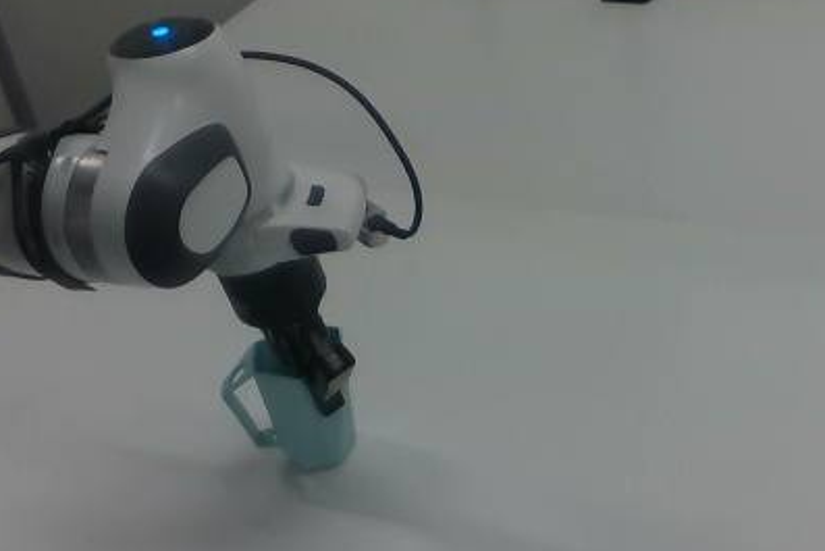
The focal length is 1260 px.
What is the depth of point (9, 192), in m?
0.79
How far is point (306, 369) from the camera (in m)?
0.98
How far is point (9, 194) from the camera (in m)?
0.79
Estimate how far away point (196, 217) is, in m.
0.77
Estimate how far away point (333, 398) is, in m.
1.01
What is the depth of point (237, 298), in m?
0.92
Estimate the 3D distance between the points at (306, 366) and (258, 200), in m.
0.17
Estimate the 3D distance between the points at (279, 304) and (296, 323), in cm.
2.3
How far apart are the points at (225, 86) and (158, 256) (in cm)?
12.3
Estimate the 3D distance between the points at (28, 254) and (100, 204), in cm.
7.4
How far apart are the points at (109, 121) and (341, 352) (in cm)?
26.0
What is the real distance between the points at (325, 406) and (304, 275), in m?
0.15
